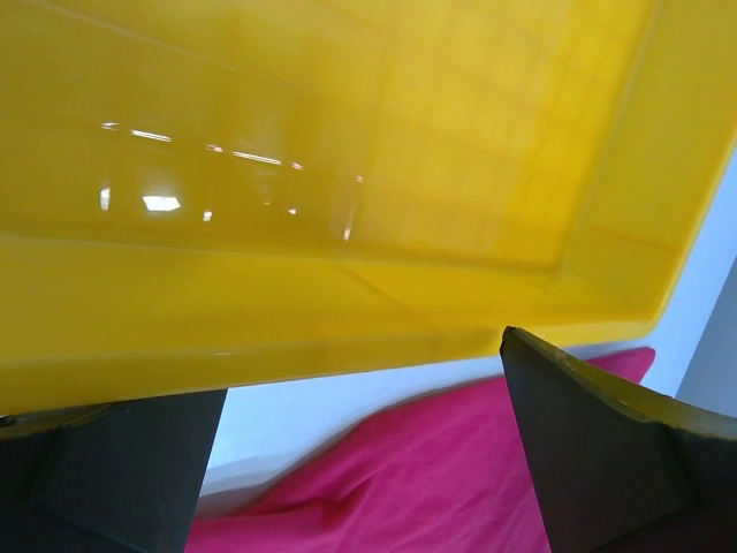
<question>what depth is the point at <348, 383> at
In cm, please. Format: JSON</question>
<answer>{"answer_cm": 21.4}</answer>
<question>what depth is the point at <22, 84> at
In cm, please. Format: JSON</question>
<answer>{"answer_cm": 10.6}</answer>
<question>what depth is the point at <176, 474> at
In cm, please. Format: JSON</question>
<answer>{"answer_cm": 10.6}</answer>
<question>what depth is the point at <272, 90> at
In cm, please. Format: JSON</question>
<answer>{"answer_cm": 14.0}</answer>
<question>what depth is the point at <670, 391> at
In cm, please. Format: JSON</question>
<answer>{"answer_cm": 56.0}</answer>
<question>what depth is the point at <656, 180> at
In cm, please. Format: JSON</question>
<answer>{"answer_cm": 23.7}</answer>
